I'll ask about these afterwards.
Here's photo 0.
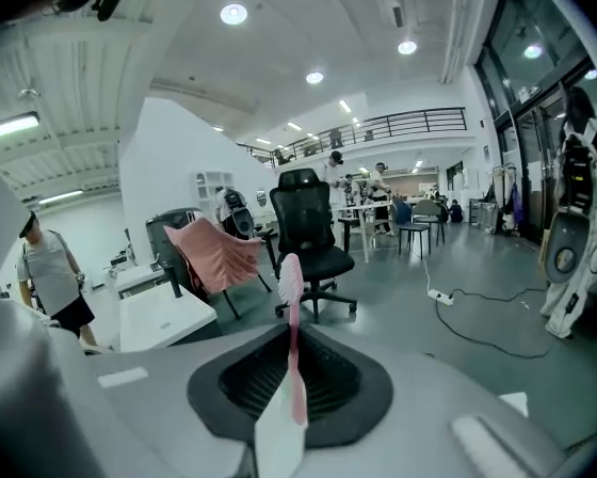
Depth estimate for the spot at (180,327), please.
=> 0.49 meters
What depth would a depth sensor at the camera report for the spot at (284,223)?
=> 1.36 meters
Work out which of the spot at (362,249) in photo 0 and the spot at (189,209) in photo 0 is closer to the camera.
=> The spot at (189,209) in photo 0
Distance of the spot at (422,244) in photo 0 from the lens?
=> 2.37 meters
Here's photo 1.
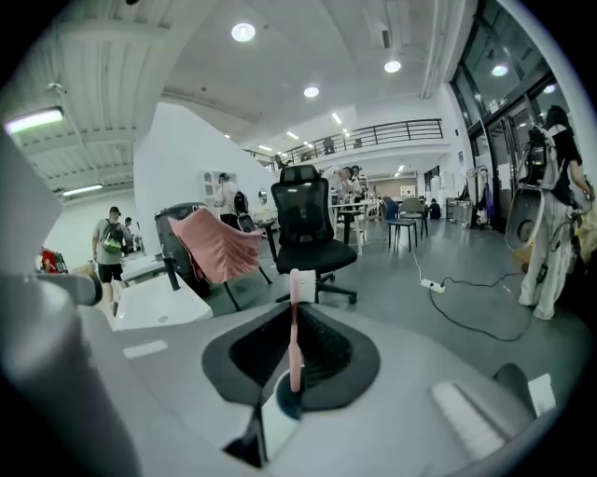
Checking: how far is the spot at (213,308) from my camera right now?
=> 1.11 meters
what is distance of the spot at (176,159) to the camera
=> 2.17 meters
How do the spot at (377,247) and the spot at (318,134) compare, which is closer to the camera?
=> The spot at (377,247)
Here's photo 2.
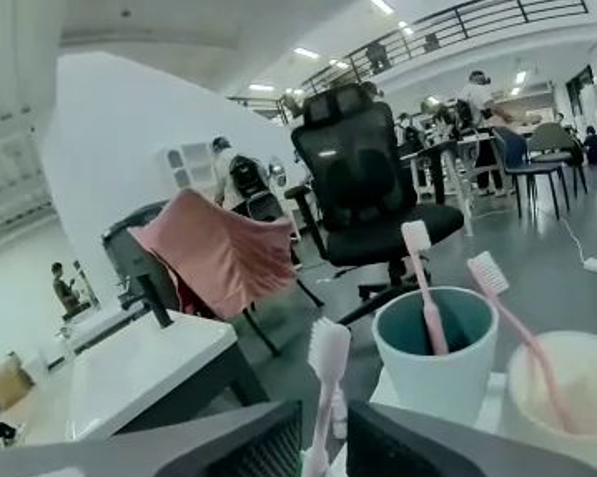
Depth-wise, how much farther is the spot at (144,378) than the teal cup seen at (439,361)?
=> 0.32 meters
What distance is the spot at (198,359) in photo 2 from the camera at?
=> 0.46 meters
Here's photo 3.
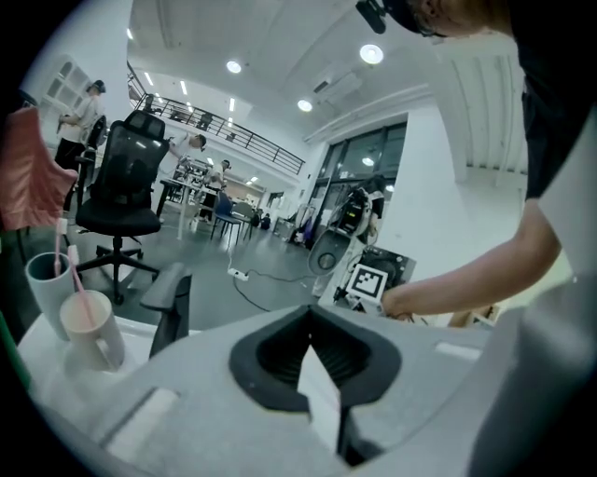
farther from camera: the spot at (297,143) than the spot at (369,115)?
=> Yes
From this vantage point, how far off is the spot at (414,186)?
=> 2.22 meters
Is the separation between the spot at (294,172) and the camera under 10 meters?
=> Yes
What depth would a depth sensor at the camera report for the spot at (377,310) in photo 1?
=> 0.90 meters
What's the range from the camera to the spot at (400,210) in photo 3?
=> 2.38 meters
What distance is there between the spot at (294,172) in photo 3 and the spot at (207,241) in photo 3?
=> 5.02 meters
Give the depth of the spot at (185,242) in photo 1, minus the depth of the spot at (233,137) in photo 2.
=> -3.04 meters
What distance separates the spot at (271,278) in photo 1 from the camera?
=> 1.61 meters
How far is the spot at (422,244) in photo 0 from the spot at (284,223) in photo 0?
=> 2.46 meters
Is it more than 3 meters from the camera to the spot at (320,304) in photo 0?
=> No
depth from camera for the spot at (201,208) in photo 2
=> 1.02 meters
